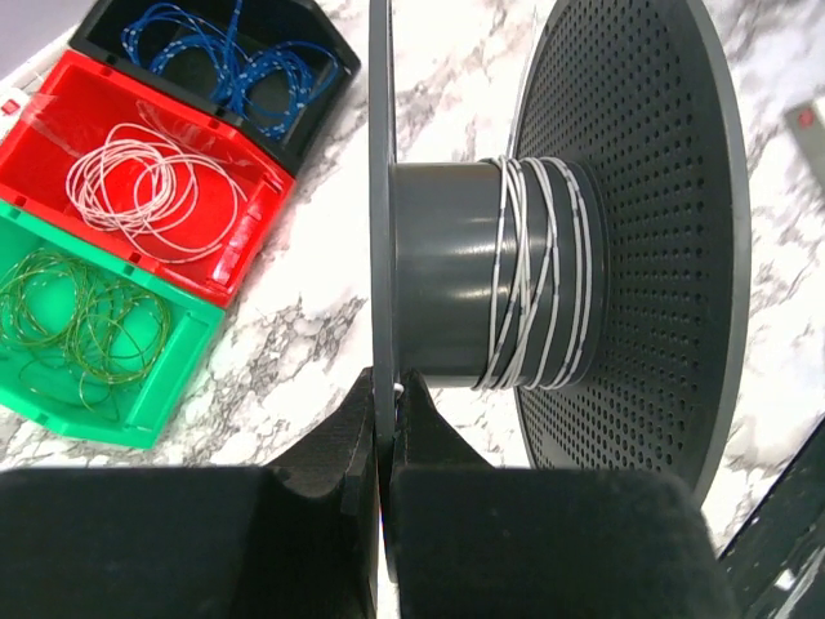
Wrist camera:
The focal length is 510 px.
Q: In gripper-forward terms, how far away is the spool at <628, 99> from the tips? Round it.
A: About 0.05 m.
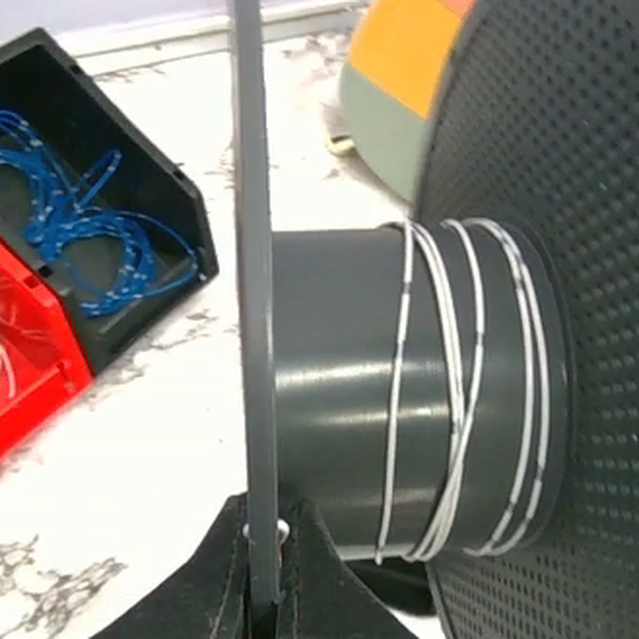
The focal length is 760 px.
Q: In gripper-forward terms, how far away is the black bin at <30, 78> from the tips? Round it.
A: About 0.38 m.
